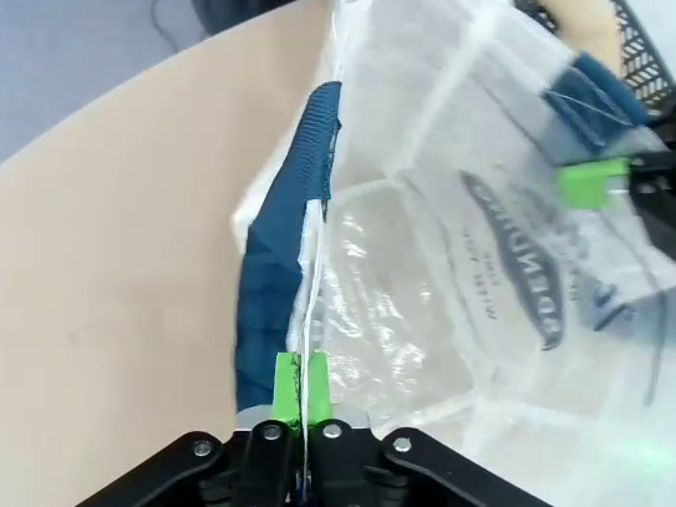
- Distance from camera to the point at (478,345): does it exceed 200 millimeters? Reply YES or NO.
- YES
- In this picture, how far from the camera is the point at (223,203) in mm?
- 399 millimeters
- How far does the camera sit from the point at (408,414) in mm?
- 395 millimeters
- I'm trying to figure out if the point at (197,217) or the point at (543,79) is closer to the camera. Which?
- The point at (543,79)
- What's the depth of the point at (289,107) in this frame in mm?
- 420 millimeters
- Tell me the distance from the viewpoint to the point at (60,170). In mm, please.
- 369 millimeters
